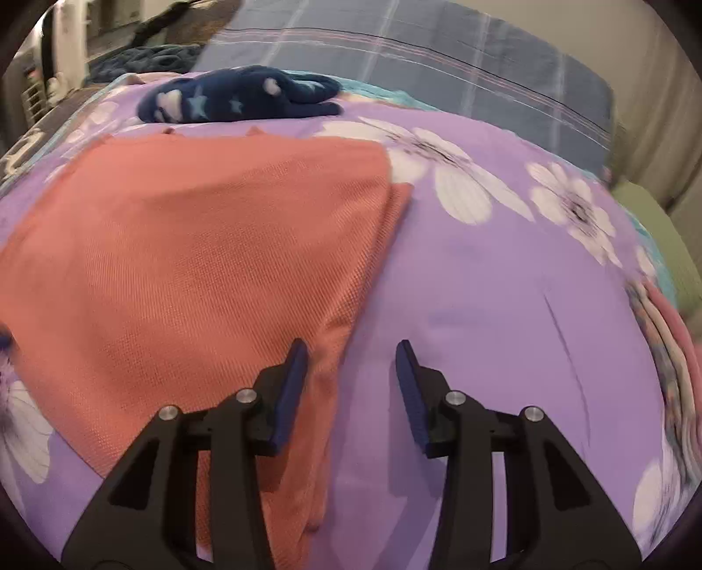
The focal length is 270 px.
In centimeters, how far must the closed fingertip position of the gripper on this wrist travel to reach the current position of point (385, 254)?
6.0

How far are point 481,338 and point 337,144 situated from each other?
18.5 centimetres

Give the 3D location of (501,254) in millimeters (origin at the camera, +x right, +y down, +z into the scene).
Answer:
(105, -16, 169)

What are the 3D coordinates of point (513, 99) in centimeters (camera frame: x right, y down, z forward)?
(51.1, -56.5, 59.4)

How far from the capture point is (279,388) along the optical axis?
0.084 meters

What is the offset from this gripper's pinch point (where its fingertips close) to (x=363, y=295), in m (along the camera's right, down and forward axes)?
(0.005, -0.028, 0.009)

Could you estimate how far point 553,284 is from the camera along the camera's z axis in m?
0.163

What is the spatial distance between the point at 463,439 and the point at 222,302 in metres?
0.119

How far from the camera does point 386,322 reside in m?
0.135

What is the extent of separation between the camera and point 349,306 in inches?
5.07

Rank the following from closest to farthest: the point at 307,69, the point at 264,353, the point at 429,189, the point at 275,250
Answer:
1. the point at 264,353
2. the point at 275,250
3. the point at 429,189
4. the point at 307,69

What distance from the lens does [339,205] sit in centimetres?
16.8

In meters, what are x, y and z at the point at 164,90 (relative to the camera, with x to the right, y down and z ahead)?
(-0.358, -0.359, 0.323)

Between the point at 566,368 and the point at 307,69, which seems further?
the point at 307,69

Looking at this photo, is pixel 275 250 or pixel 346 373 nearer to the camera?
pixel 346 373

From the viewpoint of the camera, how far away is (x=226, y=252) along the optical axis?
0.140 m

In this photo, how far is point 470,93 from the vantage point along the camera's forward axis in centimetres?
61.4

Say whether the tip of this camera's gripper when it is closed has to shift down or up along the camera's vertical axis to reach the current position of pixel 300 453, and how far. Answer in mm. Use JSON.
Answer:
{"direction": "down", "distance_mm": 34}

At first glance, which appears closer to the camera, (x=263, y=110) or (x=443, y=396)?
(x=443, y=396)

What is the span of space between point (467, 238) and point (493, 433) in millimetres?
135

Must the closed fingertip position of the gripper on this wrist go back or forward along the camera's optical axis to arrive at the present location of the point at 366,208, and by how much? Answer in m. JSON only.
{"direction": "forward", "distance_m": 0.038}

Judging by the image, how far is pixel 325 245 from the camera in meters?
0.148

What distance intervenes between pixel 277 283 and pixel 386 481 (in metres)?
0.107

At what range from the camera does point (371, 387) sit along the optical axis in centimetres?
11.5

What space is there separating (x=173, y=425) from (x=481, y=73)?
985 millimetres

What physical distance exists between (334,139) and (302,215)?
4.02 inches

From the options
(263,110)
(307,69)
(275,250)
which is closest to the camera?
(275,250)
